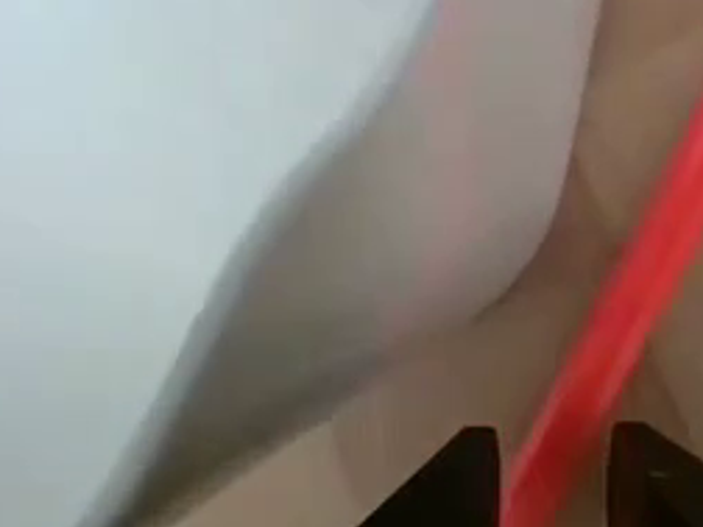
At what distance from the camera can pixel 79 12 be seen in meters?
0.147

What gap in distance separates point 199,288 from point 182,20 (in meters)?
0.040

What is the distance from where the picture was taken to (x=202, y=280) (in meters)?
0.141

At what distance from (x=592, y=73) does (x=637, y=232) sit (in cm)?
2.1

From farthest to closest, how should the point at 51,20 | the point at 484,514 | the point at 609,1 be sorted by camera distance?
the point at 51,20 → the point at 609,1 → the point at 484,514

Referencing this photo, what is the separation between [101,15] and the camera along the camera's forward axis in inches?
5.73

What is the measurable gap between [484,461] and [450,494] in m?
0.011

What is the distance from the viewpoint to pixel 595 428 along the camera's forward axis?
0.114m

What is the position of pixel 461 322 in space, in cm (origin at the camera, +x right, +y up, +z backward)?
(1.5, -0.8, -12.2)

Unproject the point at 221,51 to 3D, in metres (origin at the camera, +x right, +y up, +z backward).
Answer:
(-0.018, 0.030, -0.136)

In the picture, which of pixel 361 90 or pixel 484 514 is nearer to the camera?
pixel 484 514

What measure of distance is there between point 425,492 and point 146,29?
3.54 inches

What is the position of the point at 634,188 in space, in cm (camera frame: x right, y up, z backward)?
(3.6, 1.0, -11.2)

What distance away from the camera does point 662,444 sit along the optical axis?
0.093 m

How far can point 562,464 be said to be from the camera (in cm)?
11.5

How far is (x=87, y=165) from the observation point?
14.8cm

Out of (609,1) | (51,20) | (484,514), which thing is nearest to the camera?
(484,514)

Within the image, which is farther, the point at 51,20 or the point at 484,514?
the point at 51,20

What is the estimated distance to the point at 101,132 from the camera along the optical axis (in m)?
0.147

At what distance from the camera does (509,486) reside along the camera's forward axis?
0.119m

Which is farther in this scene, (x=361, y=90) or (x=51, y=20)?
(x=51, y=20)

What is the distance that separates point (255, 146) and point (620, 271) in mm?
55

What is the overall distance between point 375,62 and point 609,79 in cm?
3.2
